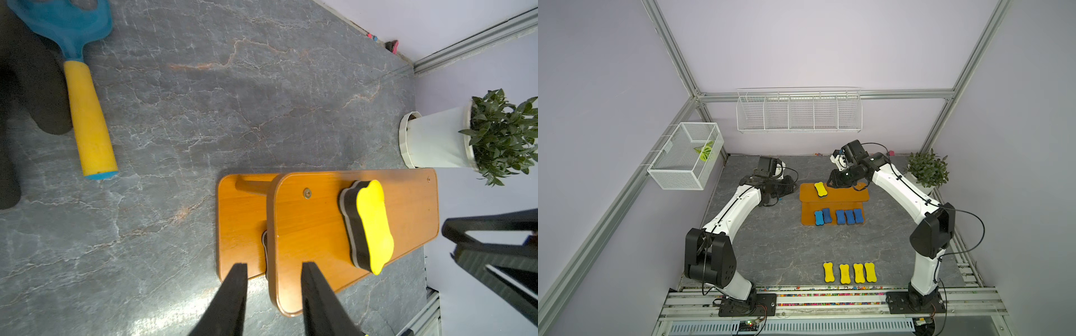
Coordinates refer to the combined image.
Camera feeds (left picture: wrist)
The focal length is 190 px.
[request] Tell me which way, left or right, the TCP should go for the blue garden fork at pixel (x=88, y=116).
[reply] Left
[request] Advance the TCP 0.2 m along its approach direction: would it remain short of the blue garden fork at pixel (x=88, y=116)? (Y/N)
[reply] N
[request] How much up or down, in end-effector terms, separates the jaws' aim from the blue garden fork at pixel (x=88, y=116) in m?
[reply] Up 0.048 m
